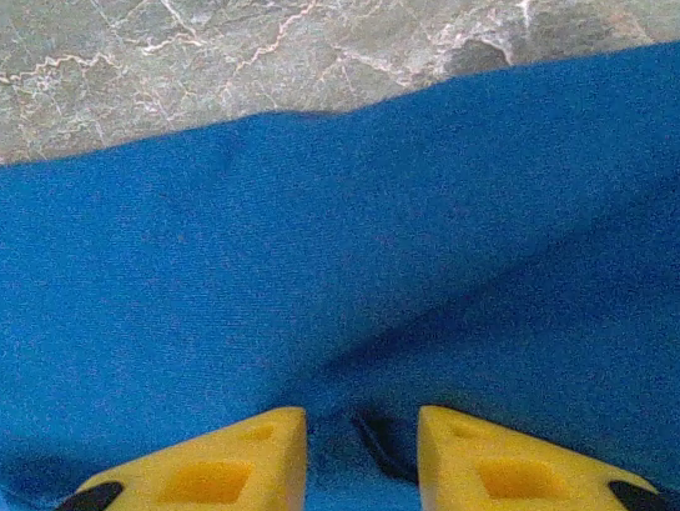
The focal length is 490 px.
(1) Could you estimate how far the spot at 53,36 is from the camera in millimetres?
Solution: 118
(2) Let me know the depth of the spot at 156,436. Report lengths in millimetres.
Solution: 142
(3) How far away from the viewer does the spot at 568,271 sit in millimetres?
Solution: 83
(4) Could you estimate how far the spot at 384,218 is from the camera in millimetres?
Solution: 90
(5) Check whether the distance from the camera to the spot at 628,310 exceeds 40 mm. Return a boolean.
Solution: true
